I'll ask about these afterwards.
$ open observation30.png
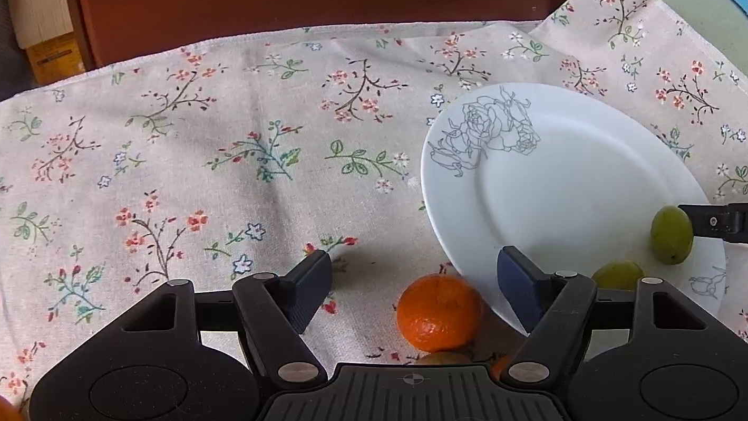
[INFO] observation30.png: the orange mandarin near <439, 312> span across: 4 centimeters.
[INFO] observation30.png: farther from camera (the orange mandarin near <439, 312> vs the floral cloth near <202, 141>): The floral cloth.
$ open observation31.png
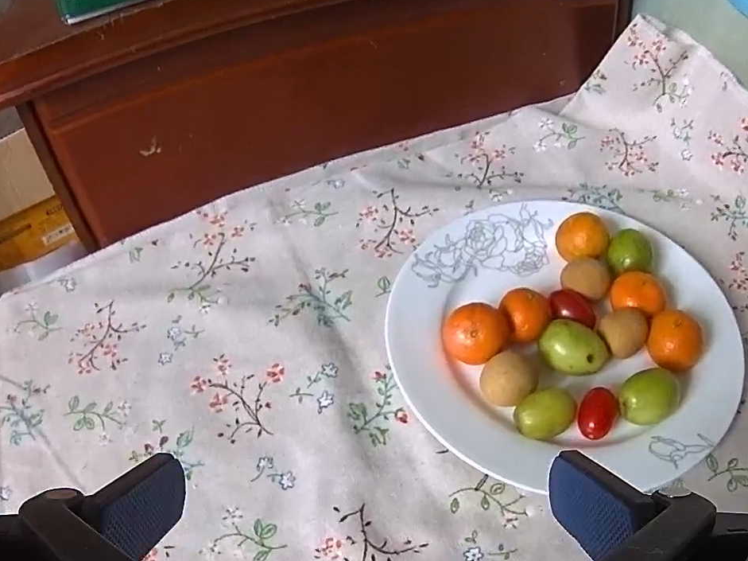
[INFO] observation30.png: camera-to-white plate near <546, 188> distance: 22 centimeters.
